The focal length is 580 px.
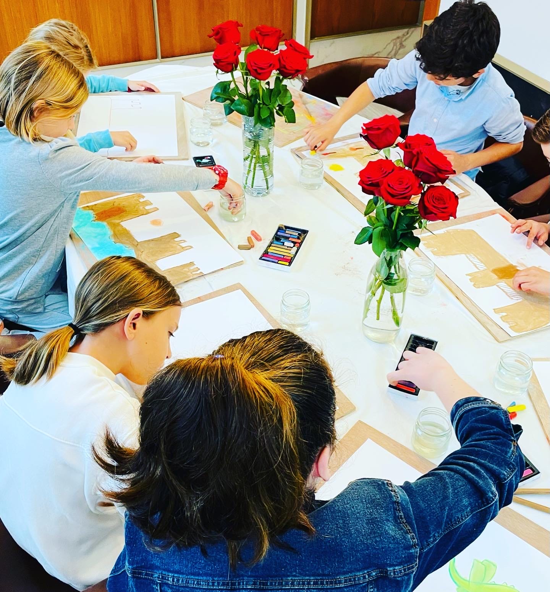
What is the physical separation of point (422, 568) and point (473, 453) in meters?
0.20

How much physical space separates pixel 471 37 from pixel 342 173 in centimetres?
57

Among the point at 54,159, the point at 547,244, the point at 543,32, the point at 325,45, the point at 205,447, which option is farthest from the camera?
the point at 325,45

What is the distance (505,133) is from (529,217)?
33 centimetres

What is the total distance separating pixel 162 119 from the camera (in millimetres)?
2217

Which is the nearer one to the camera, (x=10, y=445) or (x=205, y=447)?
(x=205, y=447)

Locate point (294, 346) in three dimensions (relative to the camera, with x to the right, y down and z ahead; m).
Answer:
(0.03, 0.07, 0.81)

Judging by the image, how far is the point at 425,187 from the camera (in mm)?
1220

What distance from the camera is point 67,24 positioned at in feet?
6.98

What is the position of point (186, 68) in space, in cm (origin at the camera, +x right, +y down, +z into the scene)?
(-40, -102, 260)

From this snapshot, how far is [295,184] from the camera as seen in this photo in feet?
6.25

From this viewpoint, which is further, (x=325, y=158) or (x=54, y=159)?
(x=325, y=158)

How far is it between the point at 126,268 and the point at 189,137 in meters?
1.06

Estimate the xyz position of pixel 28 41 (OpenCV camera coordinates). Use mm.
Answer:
(-749, -774, 1771)

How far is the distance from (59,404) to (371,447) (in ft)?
1.96

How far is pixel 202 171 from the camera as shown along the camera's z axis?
1.73 metres

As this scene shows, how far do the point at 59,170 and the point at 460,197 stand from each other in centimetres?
122

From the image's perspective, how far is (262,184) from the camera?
184cm

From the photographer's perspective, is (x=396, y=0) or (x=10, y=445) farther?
(x=396, y=0)

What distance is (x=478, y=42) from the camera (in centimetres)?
183

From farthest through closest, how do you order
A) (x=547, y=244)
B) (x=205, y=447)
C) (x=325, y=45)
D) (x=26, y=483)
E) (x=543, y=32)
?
(x=325, y=45) > (x=543, y=32) > (x=547, y=244) > (x=26, y=483) > (x=205, y=447)

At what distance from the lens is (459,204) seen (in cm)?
183

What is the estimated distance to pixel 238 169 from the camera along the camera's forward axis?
196 cm
